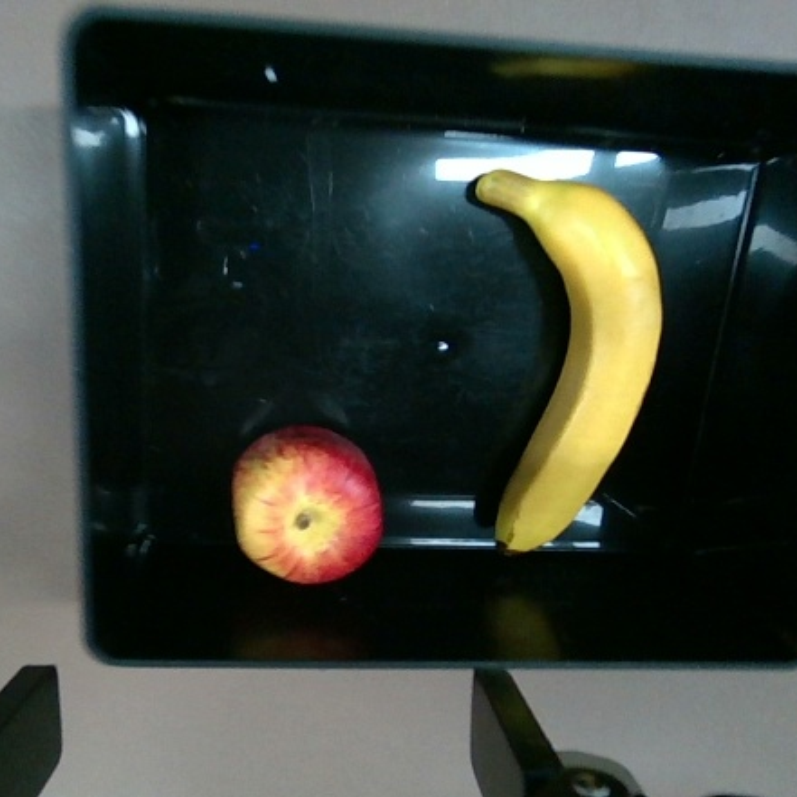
[request] If the photo were rotated 180 degrees, which side of the banana would the apple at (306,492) be on, left or right?
[reply] right
[request] Which side of the banana do I nudge, left or right, so it ends up closer to the middle of the image?
[reply] right
